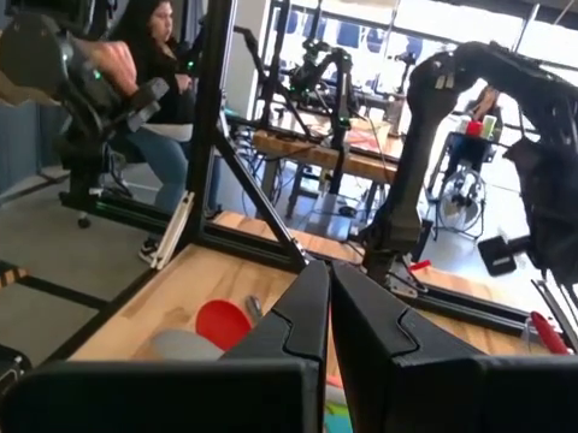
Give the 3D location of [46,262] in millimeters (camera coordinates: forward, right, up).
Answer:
(1923, -1181, -226)

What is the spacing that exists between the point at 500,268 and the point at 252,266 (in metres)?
0.421

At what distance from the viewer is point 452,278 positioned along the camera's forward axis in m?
0.825

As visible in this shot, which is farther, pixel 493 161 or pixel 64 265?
pixel 493 161

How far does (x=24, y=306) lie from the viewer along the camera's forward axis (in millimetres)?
1632

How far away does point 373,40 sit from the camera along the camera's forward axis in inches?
148.53

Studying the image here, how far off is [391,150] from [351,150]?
0.237 m

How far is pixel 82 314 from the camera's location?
5.416 ft

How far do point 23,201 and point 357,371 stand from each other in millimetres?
2865

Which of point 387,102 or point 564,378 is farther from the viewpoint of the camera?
point 387,102

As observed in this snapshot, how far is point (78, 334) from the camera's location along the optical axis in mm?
502

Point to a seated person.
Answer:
(155, 72)

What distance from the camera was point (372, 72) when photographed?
12.705 ft

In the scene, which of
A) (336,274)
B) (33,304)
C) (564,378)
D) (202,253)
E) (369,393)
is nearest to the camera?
(564,378)

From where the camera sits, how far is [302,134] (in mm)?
1809

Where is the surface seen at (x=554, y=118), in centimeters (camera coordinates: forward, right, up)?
(39.3, 27.3, 10.1)

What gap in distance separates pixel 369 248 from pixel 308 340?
0.667 metres

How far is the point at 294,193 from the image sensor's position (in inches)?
118.17
